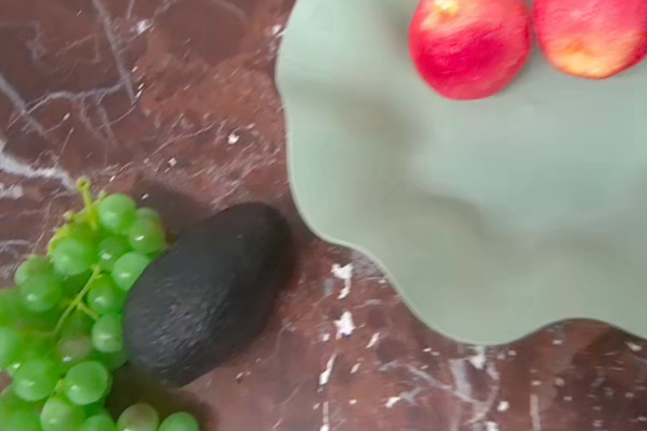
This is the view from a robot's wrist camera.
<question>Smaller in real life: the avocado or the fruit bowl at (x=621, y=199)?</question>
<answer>avocado</answer>
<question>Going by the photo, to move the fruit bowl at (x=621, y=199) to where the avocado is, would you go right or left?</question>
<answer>left</answer>
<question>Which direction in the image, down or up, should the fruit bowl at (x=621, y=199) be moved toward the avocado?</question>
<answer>down</answer>
